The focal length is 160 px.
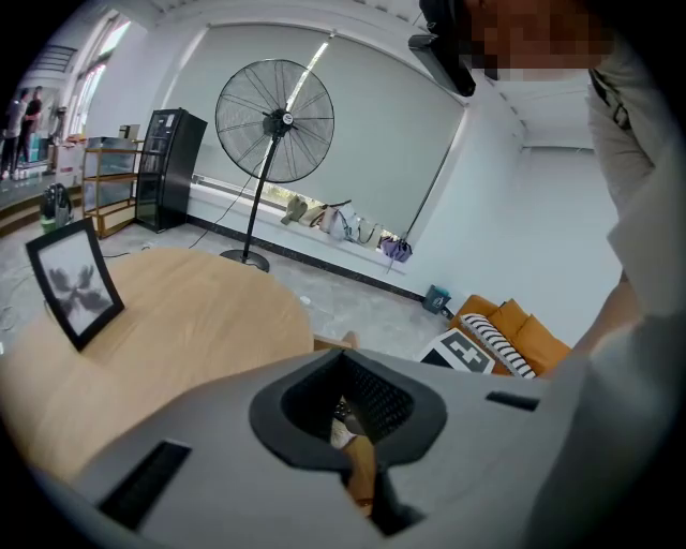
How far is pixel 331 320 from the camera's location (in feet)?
3.546

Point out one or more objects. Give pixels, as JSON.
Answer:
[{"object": "striped cushion", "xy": [495, 341]}, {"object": "tall pedestal fan", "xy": [274, 124]}]

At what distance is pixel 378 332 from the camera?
3.788ft

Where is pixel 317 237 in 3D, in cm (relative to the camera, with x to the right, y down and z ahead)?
(-22.6, -32.2, 157.4)

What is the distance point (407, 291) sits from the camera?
1959 millimetres

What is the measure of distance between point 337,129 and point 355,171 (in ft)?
1.563

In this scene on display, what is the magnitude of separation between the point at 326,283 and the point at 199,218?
1536mm

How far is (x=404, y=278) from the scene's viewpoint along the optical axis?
1874 millimetres

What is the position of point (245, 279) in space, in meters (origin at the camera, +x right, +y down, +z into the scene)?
(-0.235, 0.024, 0.367)

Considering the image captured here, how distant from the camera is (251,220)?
1.068m

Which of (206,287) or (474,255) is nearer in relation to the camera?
(206,287)

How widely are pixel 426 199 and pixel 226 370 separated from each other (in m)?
2.176

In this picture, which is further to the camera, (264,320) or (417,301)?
(417,301)

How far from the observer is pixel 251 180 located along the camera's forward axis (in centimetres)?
147.3

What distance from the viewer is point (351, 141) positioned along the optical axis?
1382mm

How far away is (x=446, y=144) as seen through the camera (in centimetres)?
142.7

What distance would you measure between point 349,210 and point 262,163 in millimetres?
869

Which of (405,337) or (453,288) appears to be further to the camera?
(453,288)
